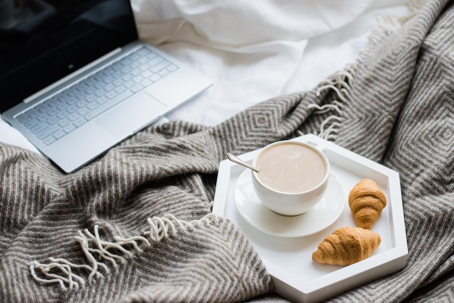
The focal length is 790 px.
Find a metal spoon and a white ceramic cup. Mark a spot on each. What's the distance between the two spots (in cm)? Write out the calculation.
Metal spoon: at (241, 162), depth ≈ 107.6 cm
White ceramic cup: at (291, 176), depth ≈ 104.6 cm
Difference across the image ≈ 6.8 cm
Depth difference = 107.6 - 104.6 = 3.0 cm
Distance = √(difference across the image² + depth difference²) = √(6.8² + 3.0²) = 7.4 cm
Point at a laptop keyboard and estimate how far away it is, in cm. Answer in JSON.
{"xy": [96, 95], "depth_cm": 131.8}
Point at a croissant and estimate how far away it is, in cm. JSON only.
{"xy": [347, 246], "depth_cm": 101.2}
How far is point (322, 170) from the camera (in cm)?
105.0
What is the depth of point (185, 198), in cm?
108.6
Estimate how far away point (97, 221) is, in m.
1.067
